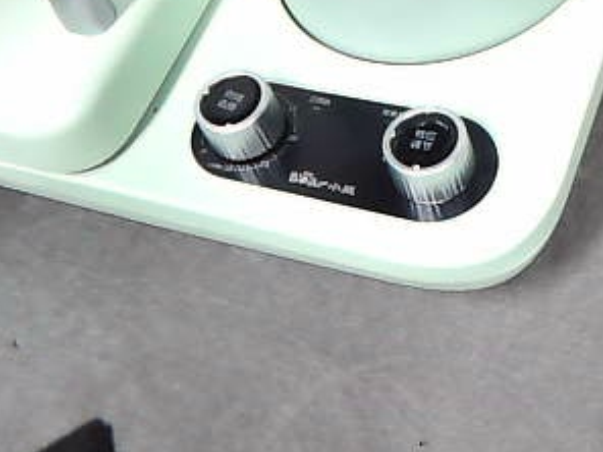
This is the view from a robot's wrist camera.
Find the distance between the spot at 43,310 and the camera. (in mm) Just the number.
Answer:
448
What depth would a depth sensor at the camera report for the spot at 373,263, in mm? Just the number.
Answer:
356
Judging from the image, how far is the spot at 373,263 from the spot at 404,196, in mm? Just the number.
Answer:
29
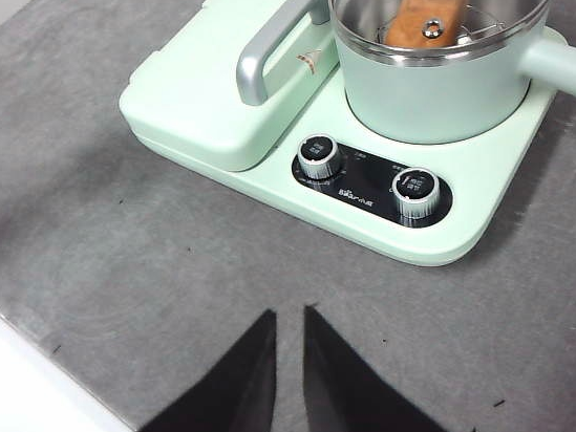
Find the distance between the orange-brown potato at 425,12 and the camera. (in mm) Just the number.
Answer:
346
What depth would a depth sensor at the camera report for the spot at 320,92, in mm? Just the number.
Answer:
438
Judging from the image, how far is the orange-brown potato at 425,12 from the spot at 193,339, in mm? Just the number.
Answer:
314
